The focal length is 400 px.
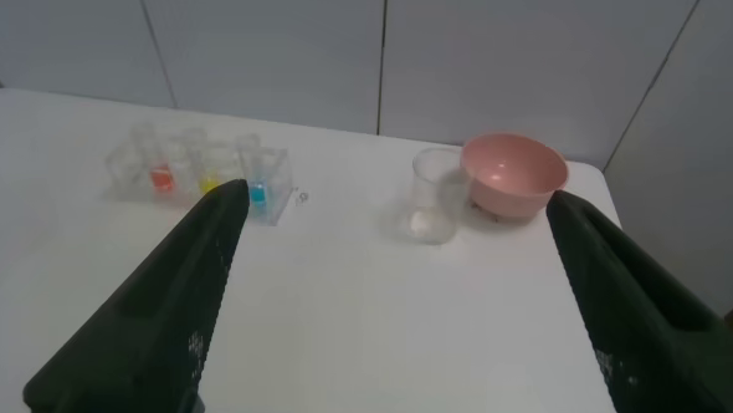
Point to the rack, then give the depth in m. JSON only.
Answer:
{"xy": [199, 171], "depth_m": 0.597}

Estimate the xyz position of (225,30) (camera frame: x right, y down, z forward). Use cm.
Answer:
(-22.9, -28.5, 65.6)

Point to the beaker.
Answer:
(432, 197)

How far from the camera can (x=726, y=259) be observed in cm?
78.5

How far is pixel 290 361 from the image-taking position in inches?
16.56

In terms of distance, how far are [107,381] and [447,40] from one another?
629mm

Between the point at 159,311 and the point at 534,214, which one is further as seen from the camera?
the point at 534,214

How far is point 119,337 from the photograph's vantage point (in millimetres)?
69

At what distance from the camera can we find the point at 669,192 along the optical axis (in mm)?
709

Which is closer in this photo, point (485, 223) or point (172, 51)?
point (485, 223)

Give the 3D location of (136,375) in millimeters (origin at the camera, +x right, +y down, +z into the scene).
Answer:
(-37, 27, 64)

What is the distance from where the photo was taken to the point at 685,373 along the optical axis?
67 millimetres

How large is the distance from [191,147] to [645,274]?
65.1 cm

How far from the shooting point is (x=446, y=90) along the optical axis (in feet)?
2.15

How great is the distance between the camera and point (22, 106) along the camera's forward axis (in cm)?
77.1

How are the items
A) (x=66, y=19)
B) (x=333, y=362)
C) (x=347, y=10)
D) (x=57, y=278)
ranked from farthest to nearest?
(x=66, y=19), (x=347, y=10), (x=57, y=278), (x=333, y=362)

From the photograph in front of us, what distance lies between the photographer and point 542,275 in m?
0.51

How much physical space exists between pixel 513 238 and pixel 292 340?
1.053 ft

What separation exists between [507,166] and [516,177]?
0.072 feet
